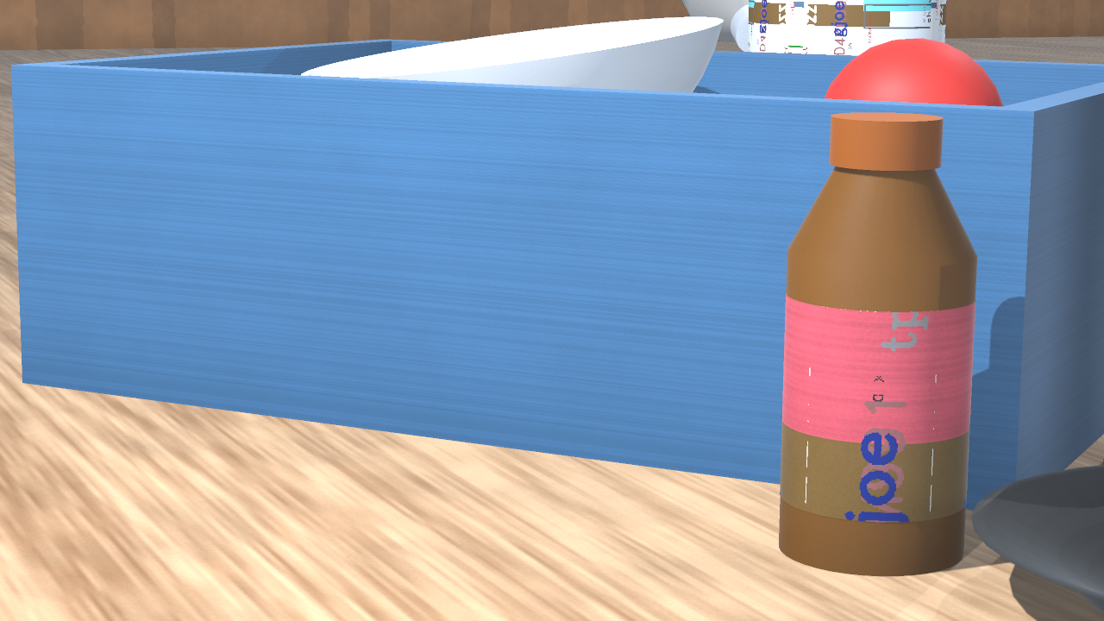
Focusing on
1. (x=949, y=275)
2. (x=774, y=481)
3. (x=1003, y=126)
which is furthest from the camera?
(x=774, y=481)

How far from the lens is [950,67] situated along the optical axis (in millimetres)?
743

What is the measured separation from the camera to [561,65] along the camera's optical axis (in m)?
0.739

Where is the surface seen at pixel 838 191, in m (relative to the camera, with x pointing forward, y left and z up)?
(0.554, -0.077, 0.032)

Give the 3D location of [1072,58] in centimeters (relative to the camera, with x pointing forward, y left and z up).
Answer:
(316.6, -79.4, 38.5)

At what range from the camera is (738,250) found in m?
0.644

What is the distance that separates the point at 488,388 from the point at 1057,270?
18.9cm

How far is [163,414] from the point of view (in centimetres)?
73.7

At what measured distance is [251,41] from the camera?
3.254 meters

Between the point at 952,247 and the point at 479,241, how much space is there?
7.43 inches

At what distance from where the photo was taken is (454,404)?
27.56 inches

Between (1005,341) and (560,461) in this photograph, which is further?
(560,461)

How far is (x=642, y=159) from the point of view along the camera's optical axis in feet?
2.147

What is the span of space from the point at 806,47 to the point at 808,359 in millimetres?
369

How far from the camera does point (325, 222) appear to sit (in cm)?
71.3

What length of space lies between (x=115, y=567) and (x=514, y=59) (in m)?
0.393

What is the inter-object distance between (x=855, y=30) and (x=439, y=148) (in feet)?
0.898

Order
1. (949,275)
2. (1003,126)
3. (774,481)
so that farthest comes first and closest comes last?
1. (774,481)
2. (1003,126)
3. (949,275)

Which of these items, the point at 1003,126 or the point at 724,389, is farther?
the point at 724,389

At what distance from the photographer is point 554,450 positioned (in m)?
0.685

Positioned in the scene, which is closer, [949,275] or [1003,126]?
[949,275]

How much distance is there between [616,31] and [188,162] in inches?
8.80

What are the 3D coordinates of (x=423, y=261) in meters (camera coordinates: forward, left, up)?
(0.697, 0.043, 0.016)
